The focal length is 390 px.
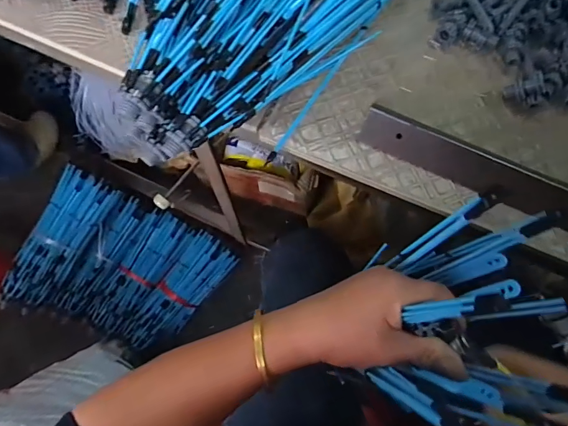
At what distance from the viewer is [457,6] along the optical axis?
45.7 centimetres

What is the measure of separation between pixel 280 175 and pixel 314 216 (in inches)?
11.12

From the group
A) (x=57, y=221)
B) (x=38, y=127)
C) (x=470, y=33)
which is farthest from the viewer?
(x=38, y=127)

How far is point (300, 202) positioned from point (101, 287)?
57.5 cm

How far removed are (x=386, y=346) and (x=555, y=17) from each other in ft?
1.437

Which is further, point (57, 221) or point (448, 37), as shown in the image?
point (57, 221)

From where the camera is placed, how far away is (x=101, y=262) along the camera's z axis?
1.063 meters

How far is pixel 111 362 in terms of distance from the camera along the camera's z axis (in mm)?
990

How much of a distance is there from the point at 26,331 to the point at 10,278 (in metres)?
0.319

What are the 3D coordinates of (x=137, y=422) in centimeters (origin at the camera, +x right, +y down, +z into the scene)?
(-9.8, 14.2, 27.2)

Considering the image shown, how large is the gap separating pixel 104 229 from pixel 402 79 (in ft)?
2.947

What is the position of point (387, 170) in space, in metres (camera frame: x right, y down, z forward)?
(0.106, -0.044, 0.393)

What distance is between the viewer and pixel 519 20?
1.456 feet

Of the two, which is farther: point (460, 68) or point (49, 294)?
point (49, 294)

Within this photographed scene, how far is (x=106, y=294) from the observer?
1063mm

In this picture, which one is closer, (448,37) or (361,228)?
(448,37)

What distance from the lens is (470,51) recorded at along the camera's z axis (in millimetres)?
446

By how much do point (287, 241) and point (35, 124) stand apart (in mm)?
892

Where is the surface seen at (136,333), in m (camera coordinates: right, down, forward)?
(-0.375, 0.307, 1.024)

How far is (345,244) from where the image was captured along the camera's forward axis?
1.132 m

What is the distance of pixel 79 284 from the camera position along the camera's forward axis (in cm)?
104.7

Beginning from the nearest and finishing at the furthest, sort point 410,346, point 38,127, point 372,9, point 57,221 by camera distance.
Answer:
1. point 410,346
2. point 372,9
3. point 57,221
4. point 38,127

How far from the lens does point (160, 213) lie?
110.4 centimetres
